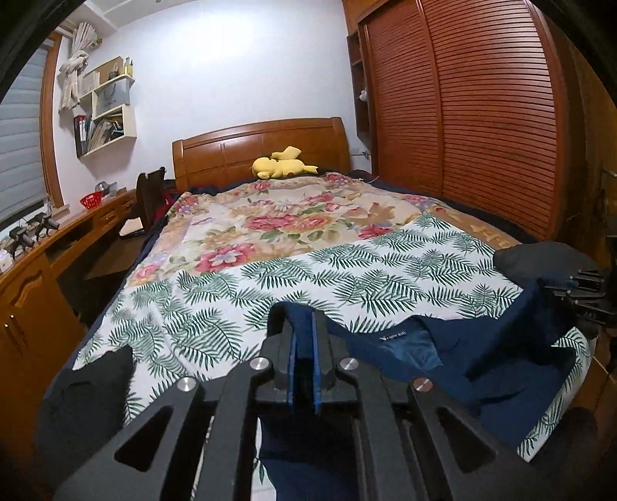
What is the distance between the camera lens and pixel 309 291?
1.846 feet

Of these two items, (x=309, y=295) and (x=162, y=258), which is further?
(x=162, y=258)

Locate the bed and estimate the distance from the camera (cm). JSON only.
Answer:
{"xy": [293, 270], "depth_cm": 66.0}

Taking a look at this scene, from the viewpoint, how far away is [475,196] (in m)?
0.895

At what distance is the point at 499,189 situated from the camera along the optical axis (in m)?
0.746

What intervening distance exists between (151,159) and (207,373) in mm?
1990

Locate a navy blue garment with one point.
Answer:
[498, 358]

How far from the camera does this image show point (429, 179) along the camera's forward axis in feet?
3.913

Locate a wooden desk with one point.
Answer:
(58, 247)

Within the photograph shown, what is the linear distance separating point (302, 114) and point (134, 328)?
6.556 feet

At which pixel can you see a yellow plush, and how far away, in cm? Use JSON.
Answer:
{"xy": [284, 168], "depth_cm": 166.2}

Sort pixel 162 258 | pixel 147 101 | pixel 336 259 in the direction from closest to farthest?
pixel 336 259 → pixel 162 258 → pixel 147 101

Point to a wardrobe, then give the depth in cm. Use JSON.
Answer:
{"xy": [482, 116], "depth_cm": 69.0}

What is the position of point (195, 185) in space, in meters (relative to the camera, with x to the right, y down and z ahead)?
(-0.883, -0.561, 1.673)

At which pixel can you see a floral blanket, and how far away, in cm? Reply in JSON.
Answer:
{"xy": [293, 220], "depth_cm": 105.7}

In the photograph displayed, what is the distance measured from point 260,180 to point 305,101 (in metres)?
0.891

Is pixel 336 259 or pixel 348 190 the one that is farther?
pixel 348 190

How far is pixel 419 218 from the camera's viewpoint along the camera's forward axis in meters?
0.819

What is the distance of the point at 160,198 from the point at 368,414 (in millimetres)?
1649

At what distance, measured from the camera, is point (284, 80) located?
5.358 ft

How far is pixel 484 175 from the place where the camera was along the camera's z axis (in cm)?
80.9

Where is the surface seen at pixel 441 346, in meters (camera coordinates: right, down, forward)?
(0.228, 0.153, 0.333)

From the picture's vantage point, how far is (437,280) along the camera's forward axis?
53.2 centimetres
